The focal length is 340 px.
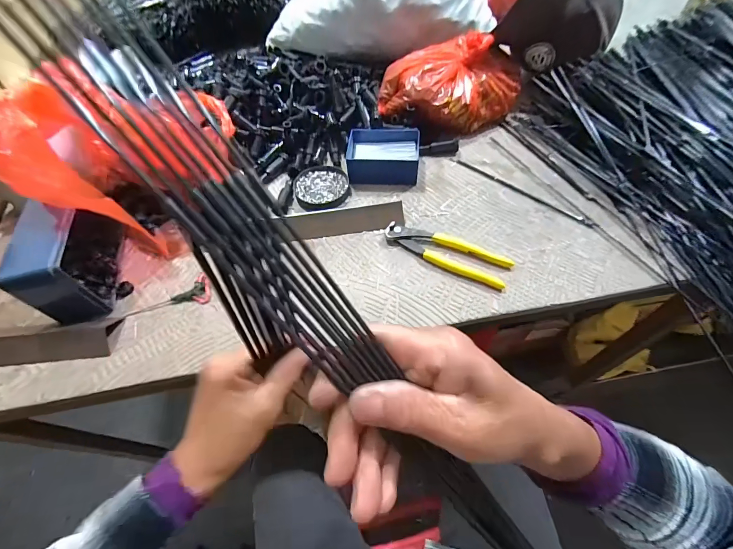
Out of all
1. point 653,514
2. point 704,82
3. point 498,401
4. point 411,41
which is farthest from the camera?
point 411,41

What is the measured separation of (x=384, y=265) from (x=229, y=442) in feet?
0.914

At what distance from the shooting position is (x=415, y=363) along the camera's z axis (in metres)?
0.160

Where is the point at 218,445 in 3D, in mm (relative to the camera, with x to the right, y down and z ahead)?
(-99, 114, 228)

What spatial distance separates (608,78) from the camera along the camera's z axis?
0.554 m

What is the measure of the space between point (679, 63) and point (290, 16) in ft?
2.330

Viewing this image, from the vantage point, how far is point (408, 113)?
21.95 inches

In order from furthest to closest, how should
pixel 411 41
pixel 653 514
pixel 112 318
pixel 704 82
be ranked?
1. pixel 411 41
2. pixel 704 82
3. pixel 112 318
4. pixel 653 514

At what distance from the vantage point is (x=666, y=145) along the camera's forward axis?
18.94 inches

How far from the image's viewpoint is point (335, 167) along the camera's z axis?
56.5 cm

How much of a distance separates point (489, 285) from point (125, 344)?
1.468 feet

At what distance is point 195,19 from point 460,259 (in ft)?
2.687

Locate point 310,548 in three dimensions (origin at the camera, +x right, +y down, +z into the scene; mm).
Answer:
(-73, 358, 445)

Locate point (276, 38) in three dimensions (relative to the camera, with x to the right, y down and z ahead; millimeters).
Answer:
(-202, -530, 768)

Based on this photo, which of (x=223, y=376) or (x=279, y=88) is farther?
(x=279, y=88)

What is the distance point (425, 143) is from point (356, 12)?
0.314 metres

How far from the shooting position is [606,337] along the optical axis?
0.995 m

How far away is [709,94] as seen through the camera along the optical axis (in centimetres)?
48.5

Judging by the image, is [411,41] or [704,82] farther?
[411,41]

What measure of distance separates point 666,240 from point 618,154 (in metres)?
0.154

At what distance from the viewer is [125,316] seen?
428 mm

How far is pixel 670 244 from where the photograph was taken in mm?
445

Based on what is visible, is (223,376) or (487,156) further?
(487,156)
